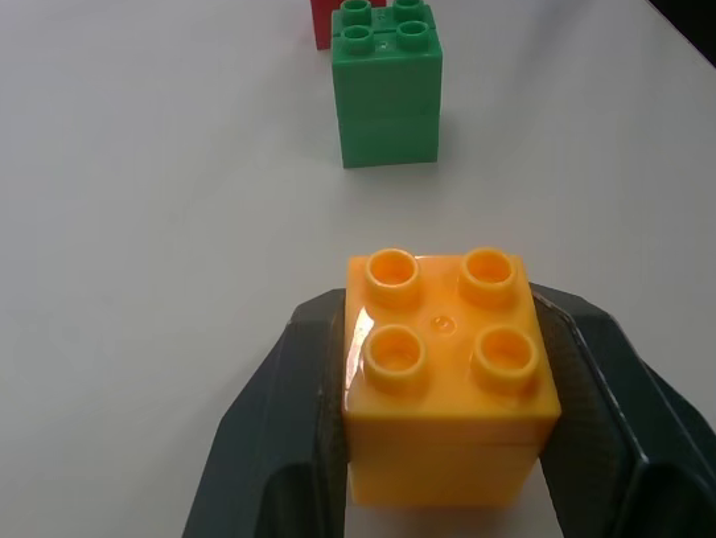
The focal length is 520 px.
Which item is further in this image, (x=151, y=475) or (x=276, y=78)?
(x=276, y=78)

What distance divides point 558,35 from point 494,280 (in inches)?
6.45

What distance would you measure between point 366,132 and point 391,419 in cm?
10.3

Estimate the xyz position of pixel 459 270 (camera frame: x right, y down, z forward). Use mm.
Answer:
(17, 0, 88)

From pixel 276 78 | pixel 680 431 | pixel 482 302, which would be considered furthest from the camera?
pixel 276 78

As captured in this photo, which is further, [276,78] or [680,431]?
[276,78]

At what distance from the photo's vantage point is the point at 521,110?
0.172 m

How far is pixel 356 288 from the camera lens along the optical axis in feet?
0.292

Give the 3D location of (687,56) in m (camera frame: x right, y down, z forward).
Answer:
(0.125, -0.081, 0.190)

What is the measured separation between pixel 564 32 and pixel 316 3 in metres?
0.100

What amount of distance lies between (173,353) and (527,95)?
0.141m

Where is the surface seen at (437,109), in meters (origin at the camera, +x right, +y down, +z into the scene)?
(0.023, -0.046, 0.149)

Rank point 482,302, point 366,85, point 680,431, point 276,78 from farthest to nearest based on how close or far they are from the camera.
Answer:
point 276,78 > point 366,85 > point 482,302 > point 680,431

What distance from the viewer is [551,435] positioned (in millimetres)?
75

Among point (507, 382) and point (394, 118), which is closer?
point (507, 382)

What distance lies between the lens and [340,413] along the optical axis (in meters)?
0.073

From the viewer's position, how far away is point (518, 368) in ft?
0.242

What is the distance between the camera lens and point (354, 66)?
14.0 cm

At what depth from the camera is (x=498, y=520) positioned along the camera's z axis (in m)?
0.086

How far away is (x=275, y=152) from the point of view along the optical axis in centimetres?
16.8

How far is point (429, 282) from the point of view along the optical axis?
8.7 cm

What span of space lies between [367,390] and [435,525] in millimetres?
32
